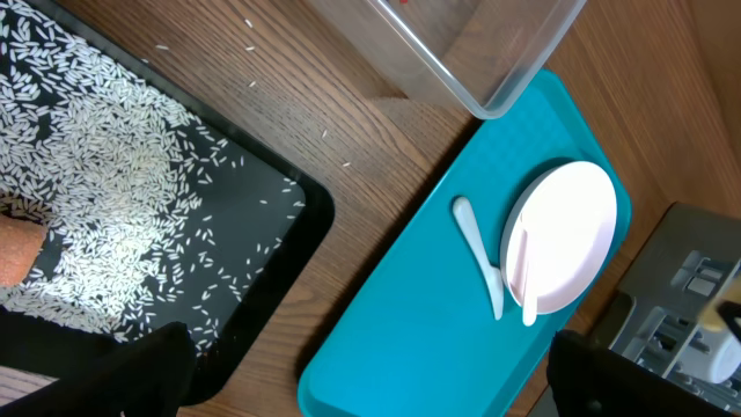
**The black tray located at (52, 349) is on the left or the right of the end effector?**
Left

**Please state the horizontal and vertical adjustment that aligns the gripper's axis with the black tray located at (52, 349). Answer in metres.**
0.202 metres to the left / 0.111 metres down

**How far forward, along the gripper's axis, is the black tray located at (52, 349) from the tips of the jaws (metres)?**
0.102 metres

